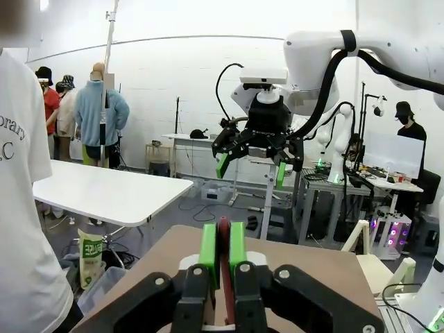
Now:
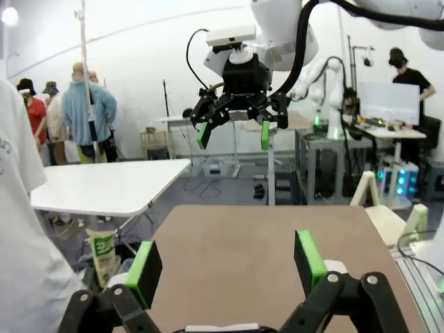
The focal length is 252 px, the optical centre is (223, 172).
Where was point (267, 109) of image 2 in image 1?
[284, 150]
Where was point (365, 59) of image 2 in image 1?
[376, 108]
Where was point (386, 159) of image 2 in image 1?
[382, 209]
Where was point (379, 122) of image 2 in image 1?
[380, 172]
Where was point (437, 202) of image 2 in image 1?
[426, 257]
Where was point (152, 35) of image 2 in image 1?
[174, 51]
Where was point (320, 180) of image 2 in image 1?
[313, 221]
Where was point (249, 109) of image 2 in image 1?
[268, 148]
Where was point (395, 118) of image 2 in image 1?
[396, 170]
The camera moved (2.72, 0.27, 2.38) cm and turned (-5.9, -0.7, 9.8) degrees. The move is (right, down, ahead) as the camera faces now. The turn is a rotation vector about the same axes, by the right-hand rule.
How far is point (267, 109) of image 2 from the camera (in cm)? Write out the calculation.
In image 1: (284, 150)
Lens distortion: small
Without the rotation = (284, 150) rotated by (5.9, 0.7, -9.8) degrees = (281, 113)
Disparity in x = 281 − 267 = 14 px
Pixels from centre = 281 − 223 = 58 px
Depth = (focal length × move right − pixels from centre × move ahead) ÷ disparity = (252 × 2.72 − 58 × 2.38) ÷ 14 = (685.44 − 138.04) ÷ 14 = 547.4 ÷ 14 = 39.1 cm
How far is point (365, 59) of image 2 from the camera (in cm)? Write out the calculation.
In image 1: (376, 108)
Lens distortion: too large to triangulate
Depth ≈ 227.7 cm
